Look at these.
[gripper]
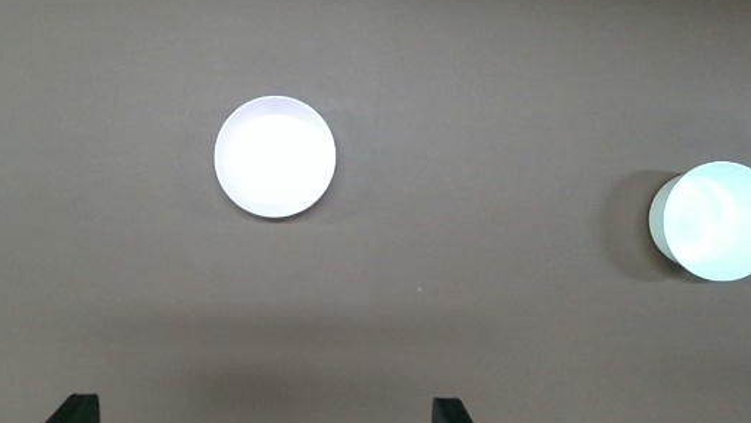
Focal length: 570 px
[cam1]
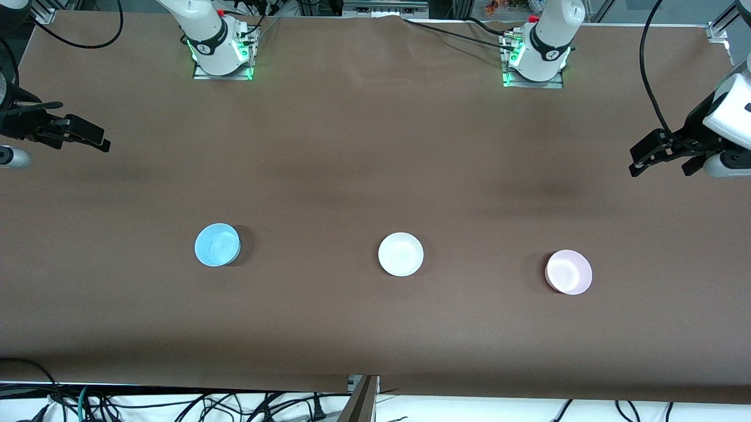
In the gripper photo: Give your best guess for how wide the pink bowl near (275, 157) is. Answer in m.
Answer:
0.126 m
